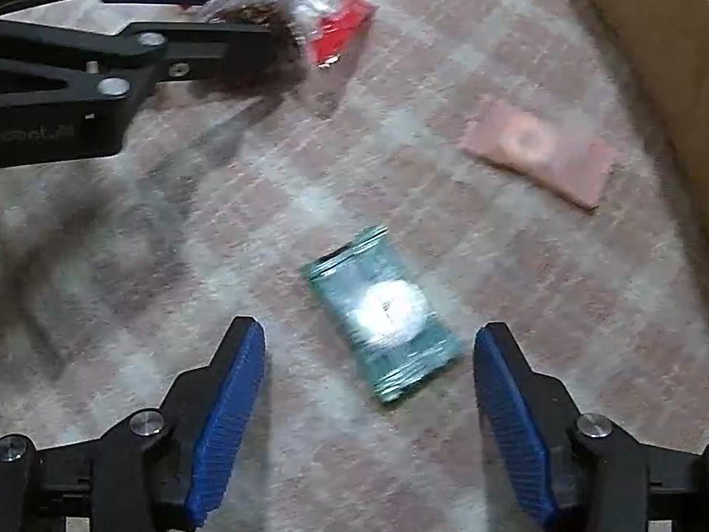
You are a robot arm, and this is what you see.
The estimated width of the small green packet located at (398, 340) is 2.4 cm.
